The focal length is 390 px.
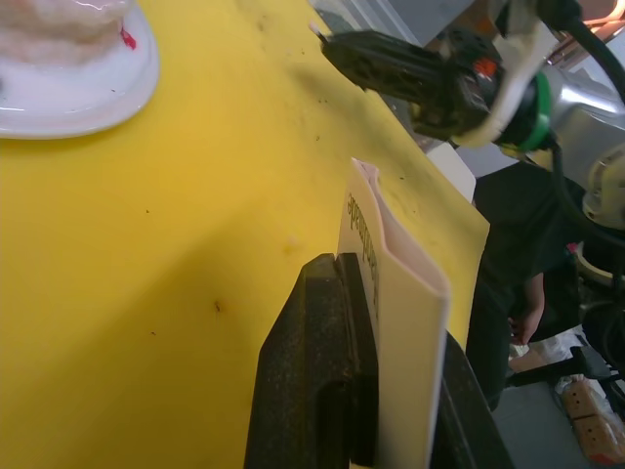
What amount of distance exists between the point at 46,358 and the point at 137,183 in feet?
0.208

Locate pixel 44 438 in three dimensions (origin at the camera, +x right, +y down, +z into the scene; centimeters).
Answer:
(-5.6, 4.2, 8.0)

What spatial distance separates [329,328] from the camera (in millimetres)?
64

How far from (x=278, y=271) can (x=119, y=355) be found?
71 mm

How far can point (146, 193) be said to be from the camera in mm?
132

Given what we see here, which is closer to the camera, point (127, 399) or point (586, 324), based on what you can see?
point (127, 399)

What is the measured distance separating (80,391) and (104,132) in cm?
8.7

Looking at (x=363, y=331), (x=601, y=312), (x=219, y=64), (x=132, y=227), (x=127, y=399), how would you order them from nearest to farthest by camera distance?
(x=363, y=331) < (x=127, y=399) < (x=132, y=227) < (x=219, y=64) < (x=601, y=312)

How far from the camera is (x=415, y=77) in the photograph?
0.229 meters

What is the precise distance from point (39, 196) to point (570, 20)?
229 millimetres

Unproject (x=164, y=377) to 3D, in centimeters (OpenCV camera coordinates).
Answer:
(-4.0, 3.8, 10.2)

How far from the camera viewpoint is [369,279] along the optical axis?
6.8 cm

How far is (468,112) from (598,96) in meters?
0.086

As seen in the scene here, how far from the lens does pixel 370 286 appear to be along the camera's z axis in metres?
0.067

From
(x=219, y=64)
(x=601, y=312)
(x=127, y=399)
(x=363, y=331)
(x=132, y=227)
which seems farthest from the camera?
(x=601, y=312)

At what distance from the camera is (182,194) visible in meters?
0.142

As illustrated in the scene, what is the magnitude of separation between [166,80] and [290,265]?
0.321 ft

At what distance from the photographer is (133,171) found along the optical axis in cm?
13.3

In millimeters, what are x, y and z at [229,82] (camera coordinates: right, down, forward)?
(-45, -81, 204)

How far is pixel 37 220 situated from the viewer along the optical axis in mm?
103

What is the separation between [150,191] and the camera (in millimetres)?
133

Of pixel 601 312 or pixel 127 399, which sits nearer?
pixel 127 399

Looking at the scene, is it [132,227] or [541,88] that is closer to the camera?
[132,227]
